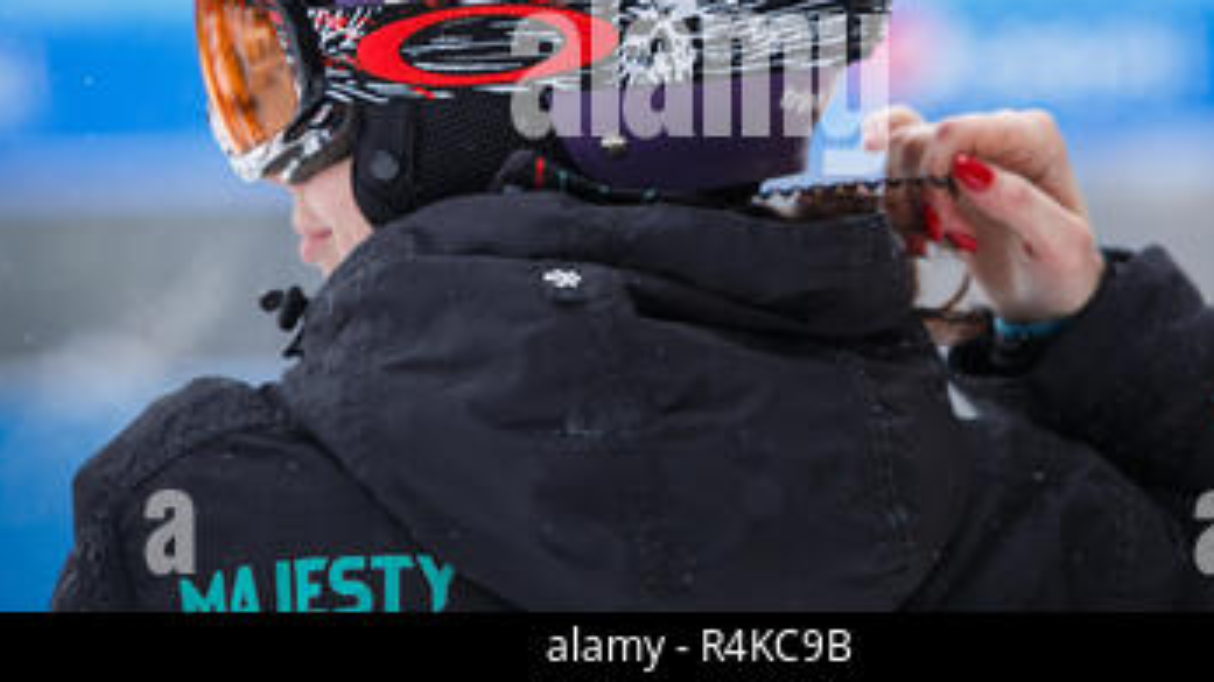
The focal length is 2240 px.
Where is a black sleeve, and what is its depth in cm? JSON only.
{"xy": [1163, 456], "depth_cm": 102.7}
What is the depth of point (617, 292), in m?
0.83
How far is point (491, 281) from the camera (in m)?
0.84
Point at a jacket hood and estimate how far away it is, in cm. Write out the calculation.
Location: (641, 400)
Edge pixels: (299, 344), (956, 456)
Size in pixels = √((956 − 299)² + (456 − 344)²) = 666 px
Physical size ≈ 24.9 cm
Depth = focal length × physical size / size in pixels = 2240 × 24.9 / 666 = 83.7 cm
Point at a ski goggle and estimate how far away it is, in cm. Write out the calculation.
Location: (495, 43)
Edge pixels: (201, 64), (886, 8)
Size in pixels = √((886 − 201)² + (64 − 8)²) = 687 px
Physical size ≈ 29.2 cm
Depth = focal length × physical size / size in pixels = 2240 × 29.2 / 687 = 95.2 cm
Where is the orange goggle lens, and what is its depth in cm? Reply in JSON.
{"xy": [243, 68], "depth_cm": 104.9}
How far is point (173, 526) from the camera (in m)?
0.83
